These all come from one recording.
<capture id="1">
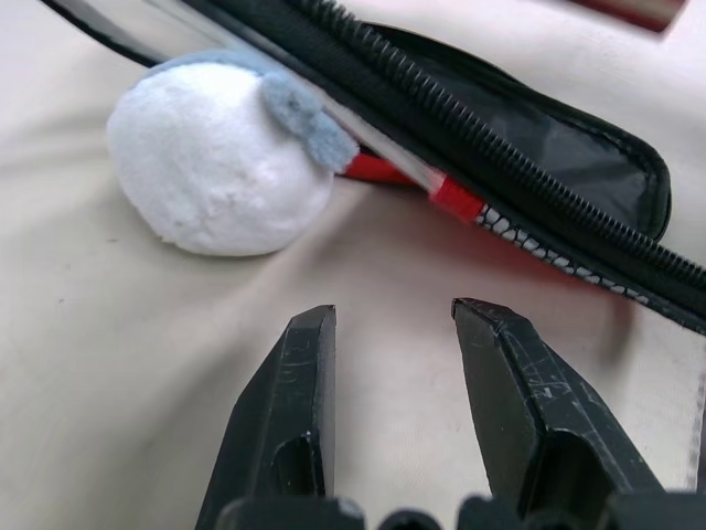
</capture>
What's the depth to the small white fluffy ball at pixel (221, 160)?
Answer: 12.4 cm
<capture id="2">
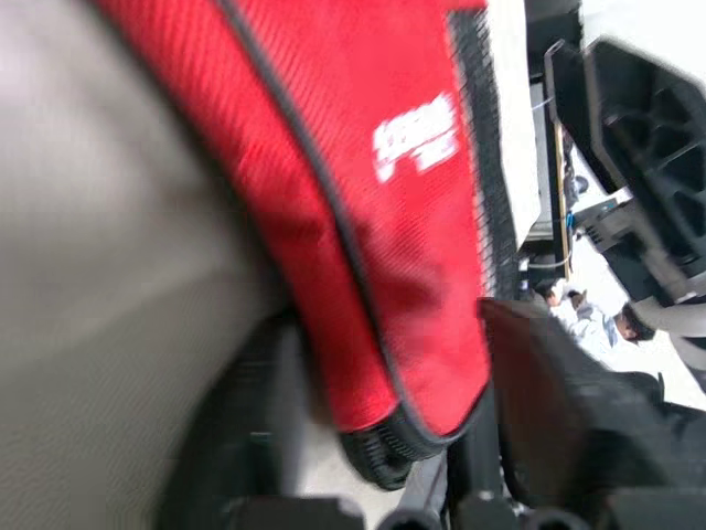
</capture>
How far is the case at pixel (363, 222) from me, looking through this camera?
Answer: 9.2 cm
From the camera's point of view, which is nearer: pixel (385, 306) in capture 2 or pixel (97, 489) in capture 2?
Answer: pixel (97, 489) in capture 2
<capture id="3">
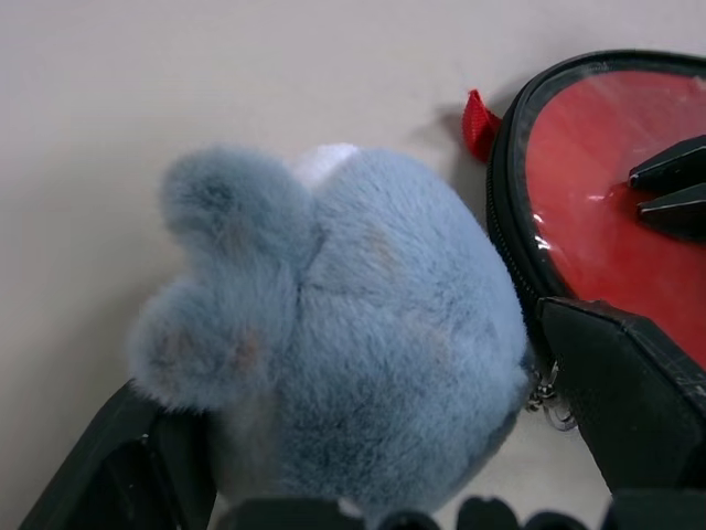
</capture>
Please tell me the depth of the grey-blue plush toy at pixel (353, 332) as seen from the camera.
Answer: 6.4 cm
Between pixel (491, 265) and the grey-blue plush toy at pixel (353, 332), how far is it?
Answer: 3.3 cm
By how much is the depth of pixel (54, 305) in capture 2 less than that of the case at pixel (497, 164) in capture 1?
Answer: 2.9 cm
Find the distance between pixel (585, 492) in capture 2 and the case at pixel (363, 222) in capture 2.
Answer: 6.3 cm
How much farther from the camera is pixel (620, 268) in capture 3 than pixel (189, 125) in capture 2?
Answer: 5.4 cm
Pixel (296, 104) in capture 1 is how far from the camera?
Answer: 11.8 cm
